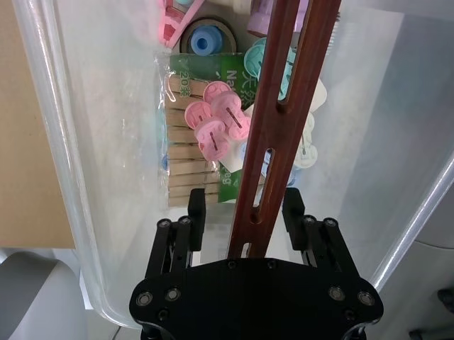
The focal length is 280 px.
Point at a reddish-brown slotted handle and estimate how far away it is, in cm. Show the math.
Position in the image: (278, 123)
Opposite edges: (252, 120), (301, 133)
Size in the image = √((301 − 252)² + (133 − 120)²) = 51 px
True size ≈ 2.1 cm
Depth = focal length × true size ÷ size in the image = 280 × 2.1 ÷ 51 = 11.5 cm
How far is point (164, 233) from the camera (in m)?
0.15
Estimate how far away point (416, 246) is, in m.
1.16
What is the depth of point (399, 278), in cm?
128.3
